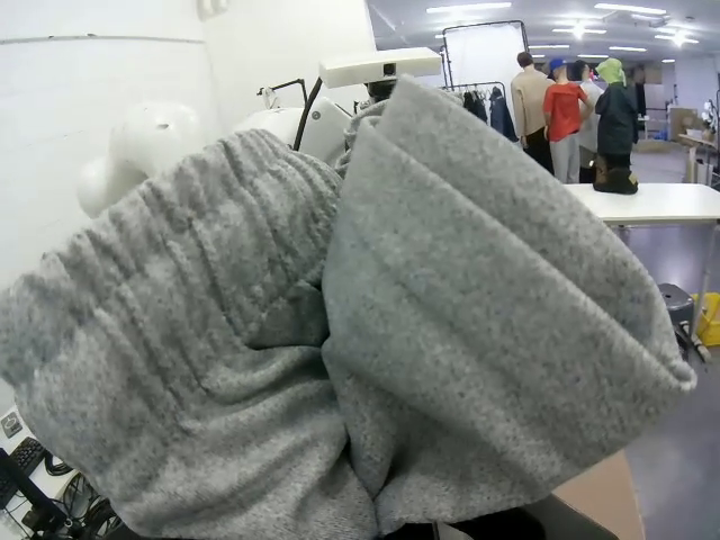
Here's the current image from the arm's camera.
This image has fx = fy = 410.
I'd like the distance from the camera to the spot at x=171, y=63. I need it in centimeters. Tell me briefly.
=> The depth of the spot at x=171, y=63 is 345.0 cm.
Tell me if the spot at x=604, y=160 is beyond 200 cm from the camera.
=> Yes.
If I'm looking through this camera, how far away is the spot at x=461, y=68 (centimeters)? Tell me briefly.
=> The spot at x=461, y=68 appears at a camera distance of 406.2 cm.
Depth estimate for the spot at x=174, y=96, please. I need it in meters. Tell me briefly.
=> From the lens, the spot at x=174, y=96 is about 3.550 m away.
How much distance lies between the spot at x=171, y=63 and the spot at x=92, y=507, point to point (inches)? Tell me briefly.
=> The Euclidean distance from the spot at x=171, y=63 to the spot at x=92, y=507 measures 161.7 in.
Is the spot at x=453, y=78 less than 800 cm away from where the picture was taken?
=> Yes.
